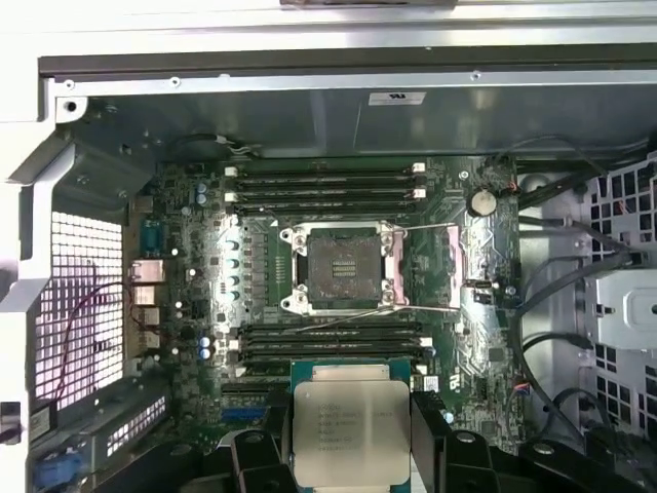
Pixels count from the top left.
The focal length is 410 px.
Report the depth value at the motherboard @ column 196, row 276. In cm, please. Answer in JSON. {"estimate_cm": 33.4}
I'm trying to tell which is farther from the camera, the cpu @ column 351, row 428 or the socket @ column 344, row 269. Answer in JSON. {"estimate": "socket"}
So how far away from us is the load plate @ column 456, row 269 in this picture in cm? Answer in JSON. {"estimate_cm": 27.8}
